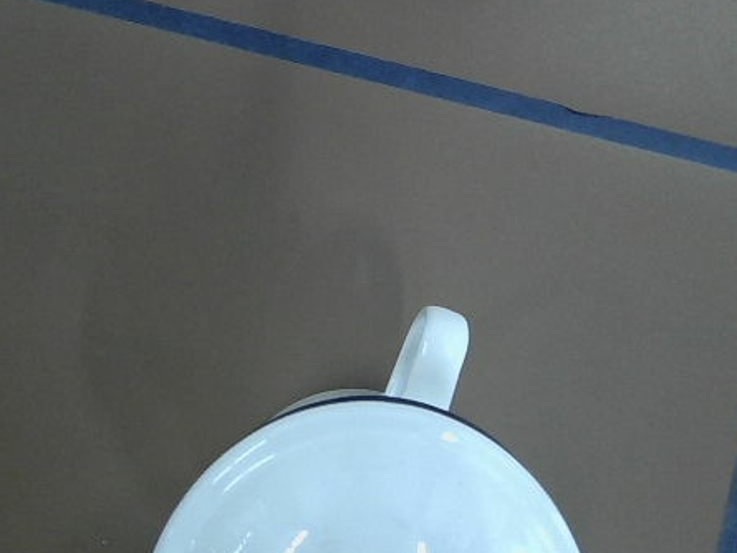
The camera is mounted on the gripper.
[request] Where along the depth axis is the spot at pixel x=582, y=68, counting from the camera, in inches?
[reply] 12.5 inches
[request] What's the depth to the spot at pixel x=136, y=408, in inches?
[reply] 11.7 inches
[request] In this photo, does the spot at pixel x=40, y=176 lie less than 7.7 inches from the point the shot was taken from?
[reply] nope
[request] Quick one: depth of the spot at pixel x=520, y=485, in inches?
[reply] 7.6 inches
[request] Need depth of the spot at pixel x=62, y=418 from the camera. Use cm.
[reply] 29.5 centimeters
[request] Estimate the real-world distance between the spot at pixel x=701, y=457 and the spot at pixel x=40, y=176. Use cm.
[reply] 28.5 centimeters
